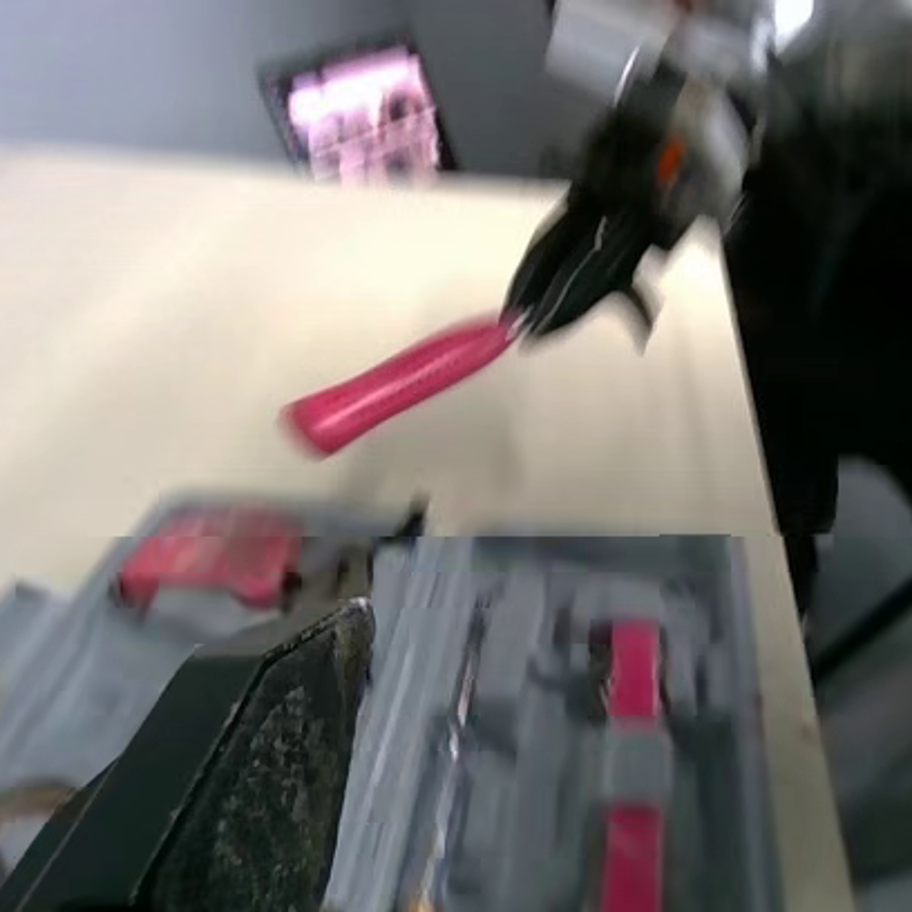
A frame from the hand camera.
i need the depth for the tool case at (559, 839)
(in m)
Around 0.26 m.
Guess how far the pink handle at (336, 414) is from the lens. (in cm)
Around 28 cm.
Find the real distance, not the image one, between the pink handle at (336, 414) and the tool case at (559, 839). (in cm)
Around 15 cm.
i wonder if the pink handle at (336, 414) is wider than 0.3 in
Yes.
